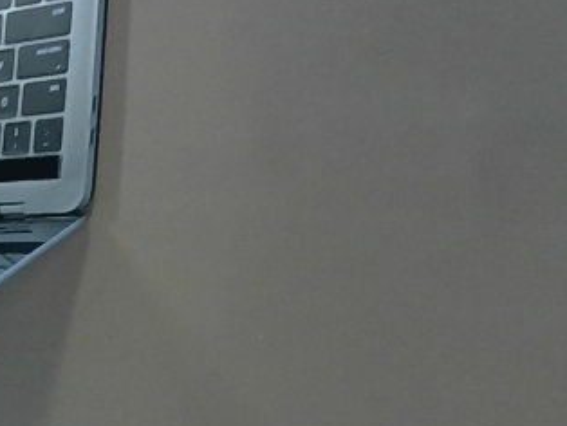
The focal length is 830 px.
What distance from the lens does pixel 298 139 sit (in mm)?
327

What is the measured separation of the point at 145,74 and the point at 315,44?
0.080 meters

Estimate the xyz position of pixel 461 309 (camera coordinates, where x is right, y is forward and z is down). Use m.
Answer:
(0.060, 0.293, 0.033)

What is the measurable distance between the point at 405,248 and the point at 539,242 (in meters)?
0.045

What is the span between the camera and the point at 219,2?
352 mm

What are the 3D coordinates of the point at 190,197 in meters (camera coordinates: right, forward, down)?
(-0.039, 0.344, -0.006)

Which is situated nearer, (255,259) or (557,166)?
(557,166)

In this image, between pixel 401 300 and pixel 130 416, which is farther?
pixel 130 416

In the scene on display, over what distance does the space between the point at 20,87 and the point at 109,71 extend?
0.046m

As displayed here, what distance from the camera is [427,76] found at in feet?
1.016

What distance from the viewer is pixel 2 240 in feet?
1.241

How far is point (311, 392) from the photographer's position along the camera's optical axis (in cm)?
31.1

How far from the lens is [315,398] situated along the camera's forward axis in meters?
0.310

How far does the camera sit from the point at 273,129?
1.091 ft

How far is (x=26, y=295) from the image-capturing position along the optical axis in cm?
37.2

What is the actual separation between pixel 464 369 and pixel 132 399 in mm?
135

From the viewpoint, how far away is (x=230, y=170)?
33.8 centimetres

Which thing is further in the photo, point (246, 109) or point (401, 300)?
point (246, 109)

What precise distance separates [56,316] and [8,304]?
0.097 feet

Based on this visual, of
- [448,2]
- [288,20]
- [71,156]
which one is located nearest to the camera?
[448,2]

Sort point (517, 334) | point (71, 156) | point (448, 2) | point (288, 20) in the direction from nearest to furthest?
point (517, 334)
point (448, 2)
point (288, 20)
point (71, 156)

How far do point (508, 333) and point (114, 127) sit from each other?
18.6 cm

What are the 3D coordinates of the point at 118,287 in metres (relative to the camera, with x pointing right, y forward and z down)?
(-0.070, 0.352, 0.032)
